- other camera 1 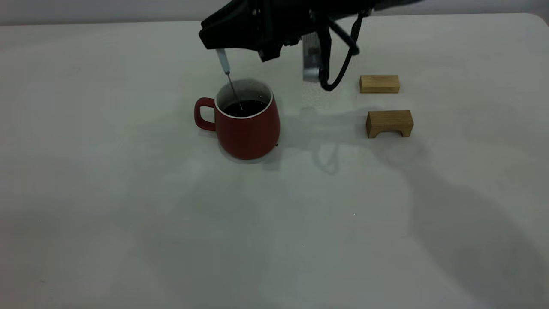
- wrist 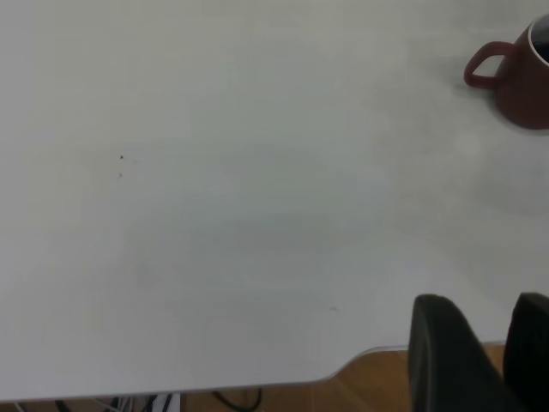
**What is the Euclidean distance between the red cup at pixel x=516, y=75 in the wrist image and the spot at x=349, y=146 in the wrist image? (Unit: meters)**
0.176 m

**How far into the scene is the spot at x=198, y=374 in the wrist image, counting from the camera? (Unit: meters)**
0.456 m

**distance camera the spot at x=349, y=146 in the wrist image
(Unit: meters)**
0.552 m

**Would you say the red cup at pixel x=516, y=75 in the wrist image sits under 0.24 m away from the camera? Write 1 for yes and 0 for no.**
0

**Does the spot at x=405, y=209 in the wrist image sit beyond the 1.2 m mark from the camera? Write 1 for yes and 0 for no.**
0

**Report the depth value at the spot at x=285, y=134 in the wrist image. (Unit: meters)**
0.559 m

